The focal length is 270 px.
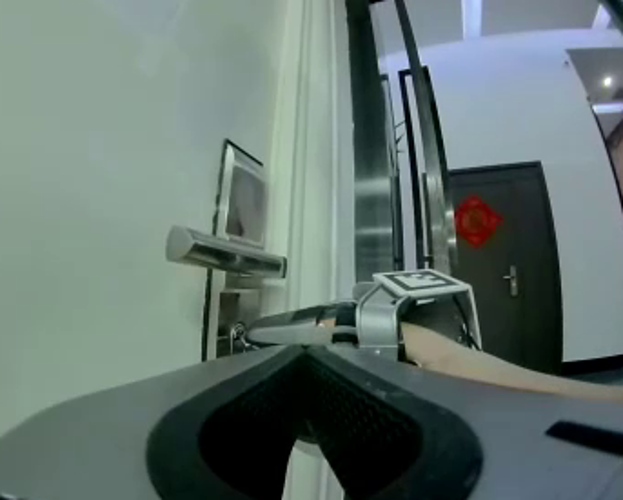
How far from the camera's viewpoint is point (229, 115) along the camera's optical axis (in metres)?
0.271

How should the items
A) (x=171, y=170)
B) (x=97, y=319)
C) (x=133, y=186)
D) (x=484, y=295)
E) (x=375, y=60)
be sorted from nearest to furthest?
(x=97, y=319)
(x=133, y=186)
(x=171, y=170)
(x=375, y=60)
(x=484, y=295)

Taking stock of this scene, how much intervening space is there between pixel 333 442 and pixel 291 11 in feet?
1.918

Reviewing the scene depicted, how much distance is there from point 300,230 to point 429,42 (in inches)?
160.45

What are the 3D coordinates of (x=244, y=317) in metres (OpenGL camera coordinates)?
(-0.069, -0.071, -0.278)

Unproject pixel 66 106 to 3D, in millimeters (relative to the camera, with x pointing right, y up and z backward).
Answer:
(-157, 88, -122)

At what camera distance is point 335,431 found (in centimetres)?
9.4

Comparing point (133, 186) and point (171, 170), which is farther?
point (171, 170)

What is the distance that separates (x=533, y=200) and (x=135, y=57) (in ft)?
16.665

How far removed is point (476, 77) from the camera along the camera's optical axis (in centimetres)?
297.1

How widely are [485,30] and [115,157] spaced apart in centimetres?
463.0

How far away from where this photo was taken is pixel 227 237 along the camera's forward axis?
26.4cm

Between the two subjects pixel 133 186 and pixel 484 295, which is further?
pixel 484 295

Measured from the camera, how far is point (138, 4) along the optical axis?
5.93 inches

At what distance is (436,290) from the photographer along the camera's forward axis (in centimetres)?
20.7

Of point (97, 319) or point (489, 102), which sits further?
point (489, 102)

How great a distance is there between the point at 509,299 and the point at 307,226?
5.112m

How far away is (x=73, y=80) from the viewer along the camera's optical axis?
0.122 m

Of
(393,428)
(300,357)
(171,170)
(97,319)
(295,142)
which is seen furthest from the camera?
(295,142)

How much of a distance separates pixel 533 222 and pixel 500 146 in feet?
4.858

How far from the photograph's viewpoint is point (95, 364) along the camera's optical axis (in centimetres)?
14.8

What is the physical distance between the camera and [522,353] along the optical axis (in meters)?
3.862

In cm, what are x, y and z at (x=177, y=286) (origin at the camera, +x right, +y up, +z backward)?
(-11.2, -3.2, -21.5)
